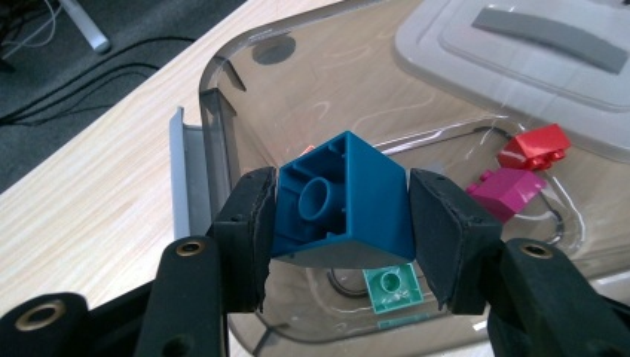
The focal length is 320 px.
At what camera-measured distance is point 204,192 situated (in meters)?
0.141

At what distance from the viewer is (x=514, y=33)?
292 mm

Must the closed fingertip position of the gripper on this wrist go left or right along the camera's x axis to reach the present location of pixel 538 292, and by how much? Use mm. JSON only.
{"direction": "right", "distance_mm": 29}

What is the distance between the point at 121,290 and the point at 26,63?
5.457 ft

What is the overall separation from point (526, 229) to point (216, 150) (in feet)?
0.724

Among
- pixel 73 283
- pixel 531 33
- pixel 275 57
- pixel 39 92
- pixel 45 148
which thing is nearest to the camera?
pixel 275 57

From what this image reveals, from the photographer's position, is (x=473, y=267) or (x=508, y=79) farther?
(x=508, y=79)

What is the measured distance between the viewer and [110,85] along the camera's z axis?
49.26 inches

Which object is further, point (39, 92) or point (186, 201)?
point (39, 92)

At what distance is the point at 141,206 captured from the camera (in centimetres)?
28.5

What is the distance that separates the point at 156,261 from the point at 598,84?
38.7cm

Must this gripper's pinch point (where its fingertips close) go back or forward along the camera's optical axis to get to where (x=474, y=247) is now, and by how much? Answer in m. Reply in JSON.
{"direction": "back", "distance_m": 0.045}

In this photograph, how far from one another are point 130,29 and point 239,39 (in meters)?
1.539

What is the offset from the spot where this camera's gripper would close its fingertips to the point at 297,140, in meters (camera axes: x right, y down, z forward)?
(-0.025, -0.041, 0.175)

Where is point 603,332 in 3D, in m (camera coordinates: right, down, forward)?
(0.043, 0.023, 0.047)

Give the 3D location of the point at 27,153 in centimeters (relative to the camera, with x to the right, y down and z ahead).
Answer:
(-104.2, -9.0, 116.0)

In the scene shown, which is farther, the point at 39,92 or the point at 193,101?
the point at 39,92

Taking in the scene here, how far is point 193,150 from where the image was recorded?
6.14 inches

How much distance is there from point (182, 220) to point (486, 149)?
236 mm

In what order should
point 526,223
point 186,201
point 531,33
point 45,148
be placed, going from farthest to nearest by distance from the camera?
1. point 45,148
2. point 531,33
3. point 526,223
4. point 186,201

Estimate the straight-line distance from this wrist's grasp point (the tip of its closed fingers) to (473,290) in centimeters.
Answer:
5.2

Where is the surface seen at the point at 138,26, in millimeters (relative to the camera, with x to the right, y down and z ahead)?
(-759, -659, 1381)

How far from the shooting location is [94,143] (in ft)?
1.066

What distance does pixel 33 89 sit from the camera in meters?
1.298

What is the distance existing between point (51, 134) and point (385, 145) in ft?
4.545

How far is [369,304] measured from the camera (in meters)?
0.224

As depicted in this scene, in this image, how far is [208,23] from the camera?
1.330m
